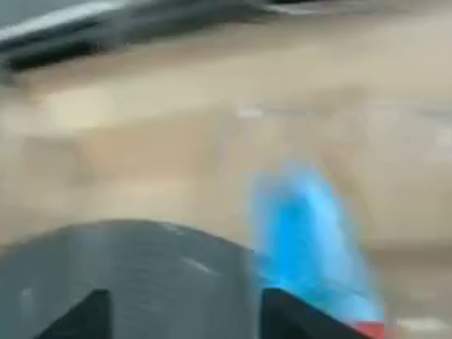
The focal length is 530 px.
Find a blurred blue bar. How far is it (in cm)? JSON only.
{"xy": [311, 248], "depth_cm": 25.8}
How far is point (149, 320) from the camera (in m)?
0.291
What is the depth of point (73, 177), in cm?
33.9
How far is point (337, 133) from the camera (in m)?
0.270
